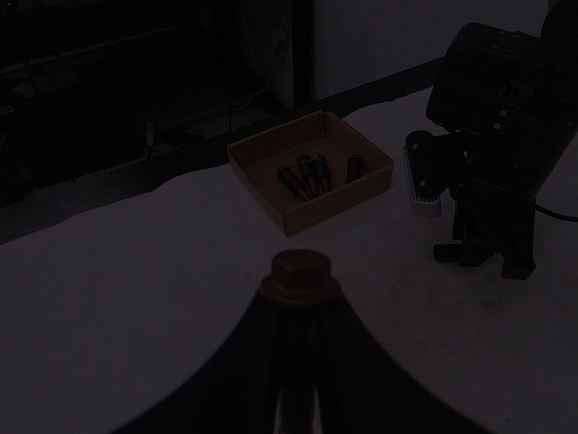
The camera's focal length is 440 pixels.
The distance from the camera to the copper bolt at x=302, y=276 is ten centimetres.
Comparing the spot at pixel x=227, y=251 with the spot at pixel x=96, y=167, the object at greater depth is the spot at pixel x=96, y=167.
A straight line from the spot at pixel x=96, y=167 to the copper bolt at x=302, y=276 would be one hundred eighty-one centimetres long.
